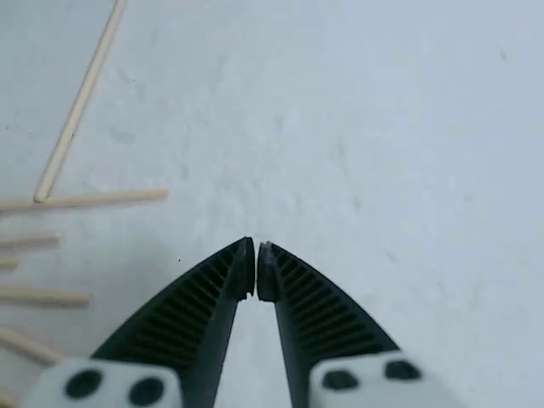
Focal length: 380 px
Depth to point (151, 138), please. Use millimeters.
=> 225
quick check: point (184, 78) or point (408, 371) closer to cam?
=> point (408, 371)
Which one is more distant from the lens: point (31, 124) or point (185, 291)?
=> point (31, 124)
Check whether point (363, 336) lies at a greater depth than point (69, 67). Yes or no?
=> No
